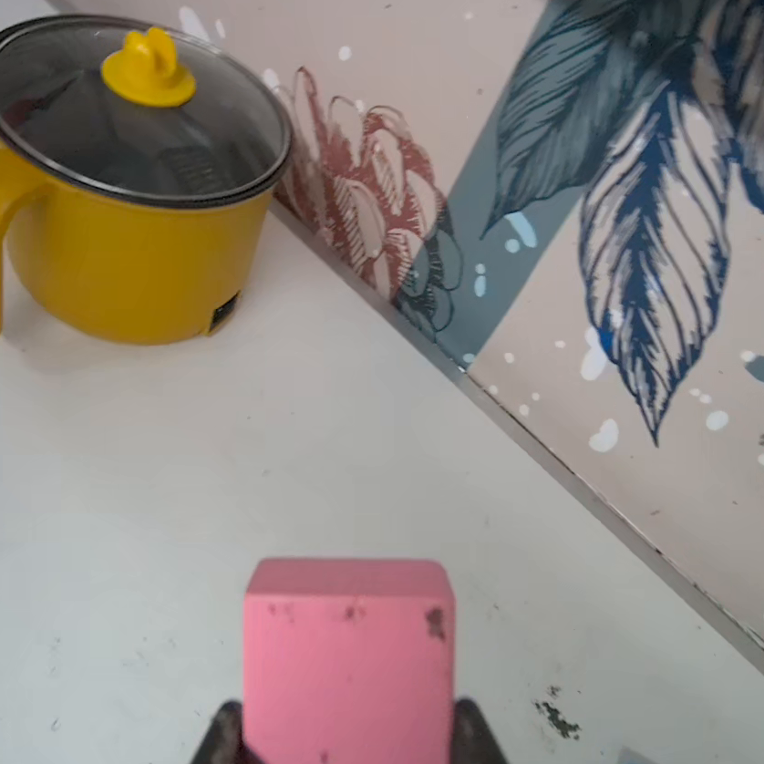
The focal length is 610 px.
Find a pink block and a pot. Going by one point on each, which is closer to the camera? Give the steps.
Pink block: at (349, 626), depth ≈ 8.3 cm
Pot: at (118, 190), depth ≈ 30.2 cm
Depths: 8.3 < 30.2
Closer to the camera: pink block
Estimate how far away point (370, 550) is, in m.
0.37
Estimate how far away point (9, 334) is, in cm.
37.8
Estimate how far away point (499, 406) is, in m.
0.51
